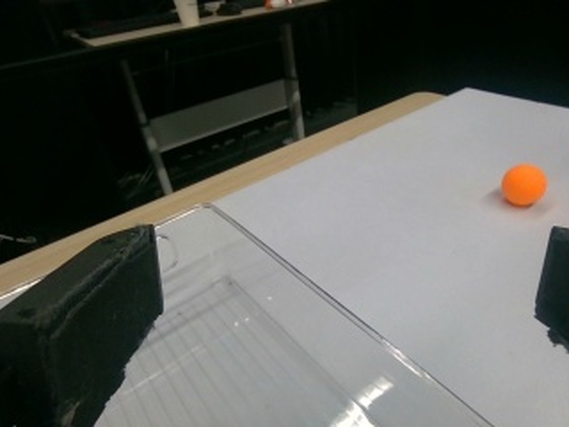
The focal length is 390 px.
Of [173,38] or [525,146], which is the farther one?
[173,38]

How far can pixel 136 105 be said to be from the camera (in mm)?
1557

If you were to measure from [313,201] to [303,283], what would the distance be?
12.7 centimetres

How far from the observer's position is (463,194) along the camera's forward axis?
1.325 ft

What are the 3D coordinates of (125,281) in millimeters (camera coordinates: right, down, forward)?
(-29, 13, 74)

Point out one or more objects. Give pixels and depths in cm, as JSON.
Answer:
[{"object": "tray", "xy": [232, 338], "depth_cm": 29.2}, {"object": "ball", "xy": [525, 185], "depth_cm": 35.1}]

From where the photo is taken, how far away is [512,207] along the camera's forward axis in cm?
37.4

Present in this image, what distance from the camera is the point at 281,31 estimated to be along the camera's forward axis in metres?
1.76

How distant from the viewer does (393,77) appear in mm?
1347

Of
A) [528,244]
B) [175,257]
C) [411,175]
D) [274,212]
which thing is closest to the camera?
[528,244]

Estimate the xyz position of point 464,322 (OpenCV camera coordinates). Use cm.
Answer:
(13.2, 8.0, 27.2)

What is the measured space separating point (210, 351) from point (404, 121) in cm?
44.7

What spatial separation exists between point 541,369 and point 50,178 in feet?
4.90

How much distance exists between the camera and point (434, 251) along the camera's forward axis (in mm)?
338

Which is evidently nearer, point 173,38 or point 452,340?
point 452,340

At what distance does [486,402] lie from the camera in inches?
8.81

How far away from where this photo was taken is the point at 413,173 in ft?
1.49

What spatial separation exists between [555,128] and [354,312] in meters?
0.42
